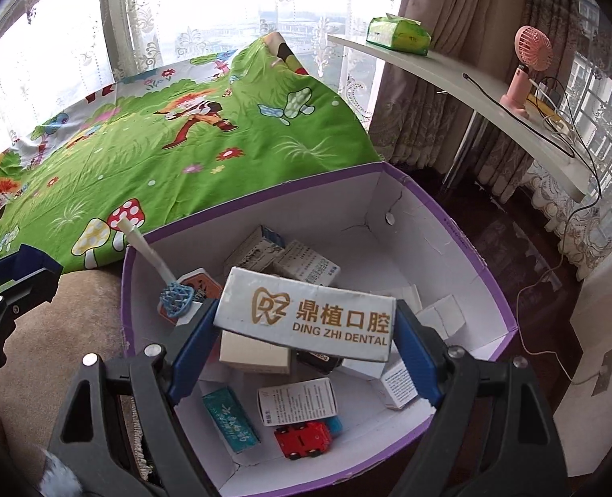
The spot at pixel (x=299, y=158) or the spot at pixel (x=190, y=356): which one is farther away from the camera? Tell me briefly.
The spot at pixel (x=299, y=158) sits farther back.

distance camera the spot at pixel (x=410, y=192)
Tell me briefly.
26.0 cm from the camera.

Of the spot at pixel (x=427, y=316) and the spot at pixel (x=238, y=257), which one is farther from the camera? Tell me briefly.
That's the spot at pixel (x=238, y=257).

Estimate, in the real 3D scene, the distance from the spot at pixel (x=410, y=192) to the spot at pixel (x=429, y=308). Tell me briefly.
Roughly 13.1 cm.

